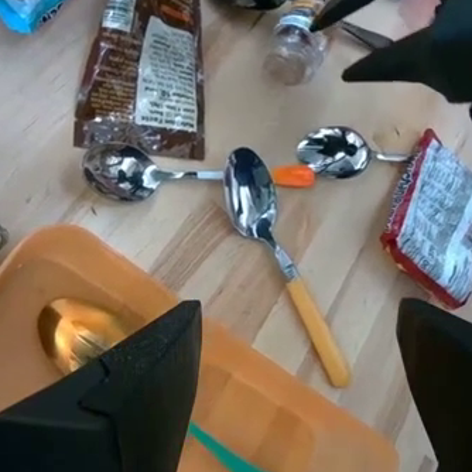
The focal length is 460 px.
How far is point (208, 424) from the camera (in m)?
0.287
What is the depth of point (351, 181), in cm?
36.9
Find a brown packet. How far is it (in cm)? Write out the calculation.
Position in the image: (139, 108)
Edges: (85, 69), (201, 69)
Size in pixels = 201 - 85 = 116 px
True size ≈ 7.1 cm
Distance = focal length · true size / size in pixels = 460 · 7.1 / 116 = 28.2 cm
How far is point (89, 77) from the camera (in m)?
0.253
